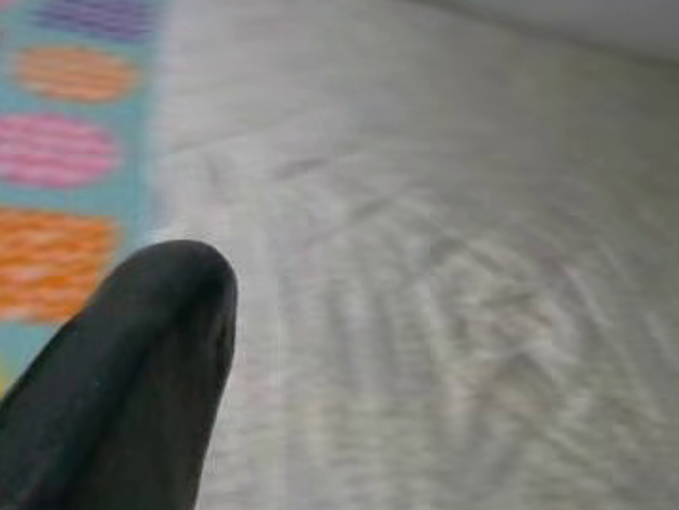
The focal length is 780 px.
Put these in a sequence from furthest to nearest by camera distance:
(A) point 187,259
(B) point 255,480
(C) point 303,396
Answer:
(C) point 303,396 → (B) point 255,480 → (A) point 187,259

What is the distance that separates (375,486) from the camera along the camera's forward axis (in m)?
0.546

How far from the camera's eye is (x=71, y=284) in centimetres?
63.5

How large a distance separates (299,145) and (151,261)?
81.7cm

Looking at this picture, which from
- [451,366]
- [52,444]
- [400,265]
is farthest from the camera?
[400,265]

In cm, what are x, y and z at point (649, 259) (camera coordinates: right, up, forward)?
(37.9, -0.7, 90.4)

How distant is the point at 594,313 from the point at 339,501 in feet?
1.258

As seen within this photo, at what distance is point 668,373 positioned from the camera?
28.71 inches

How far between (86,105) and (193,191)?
172 millimetres

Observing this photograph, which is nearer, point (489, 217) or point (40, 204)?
point (40, 204)

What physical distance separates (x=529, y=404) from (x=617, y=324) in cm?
18.6

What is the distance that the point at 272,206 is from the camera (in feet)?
2.590

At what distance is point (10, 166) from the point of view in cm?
73.4

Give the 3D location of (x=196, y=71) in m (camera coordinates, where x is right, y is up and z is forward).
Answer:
(-0.173, 0.226, 0.976)

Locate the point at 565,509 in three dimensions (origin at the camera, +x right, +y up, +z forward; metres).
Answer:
(0.171, -0.192, 0.566)

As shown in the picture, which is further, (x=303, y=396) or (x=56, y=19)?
(x=56, y=19)

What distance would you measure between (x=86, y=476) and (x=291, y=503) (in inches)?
18.88

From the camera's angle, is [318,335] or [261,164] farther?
[261,164]

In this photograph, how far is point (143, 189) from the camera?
29.82 inches

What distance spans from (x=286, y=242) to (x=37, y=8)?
49.1 cm

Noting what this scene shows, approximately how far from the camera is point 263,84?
39.27 inches

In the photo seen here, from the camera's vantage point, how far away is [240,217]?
761 mm

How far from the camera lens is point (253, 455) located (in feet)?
1.781
